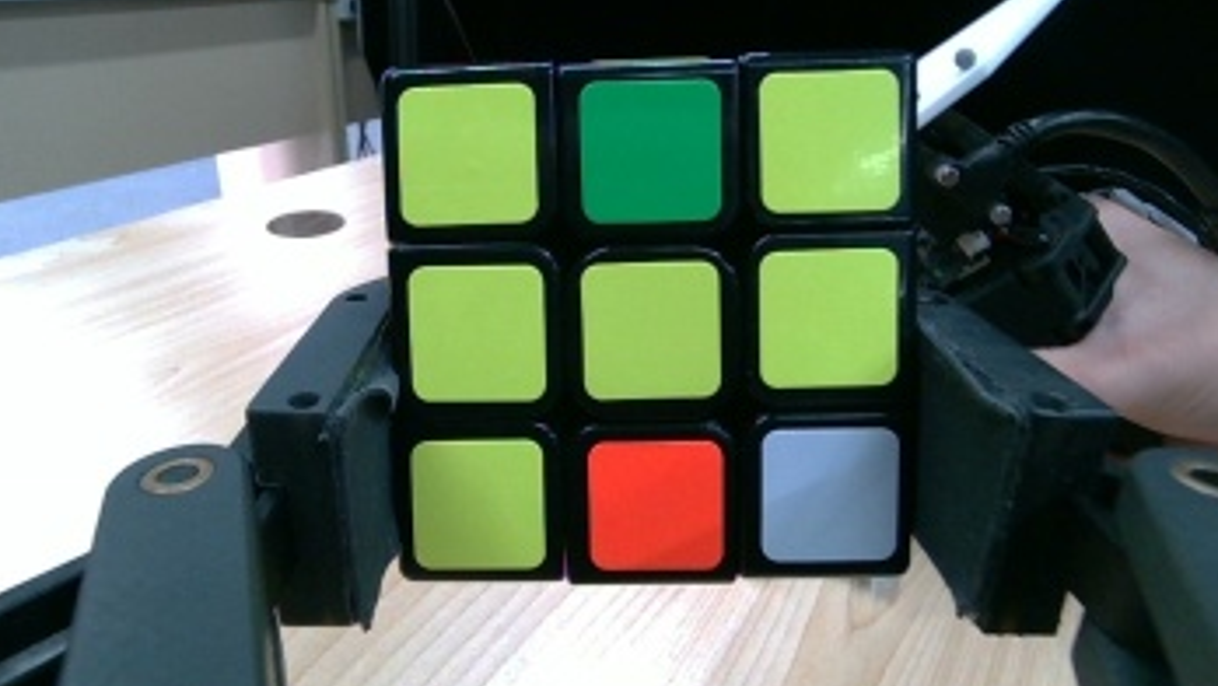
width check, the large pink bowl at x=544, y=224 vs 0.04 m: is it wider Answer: not in frame
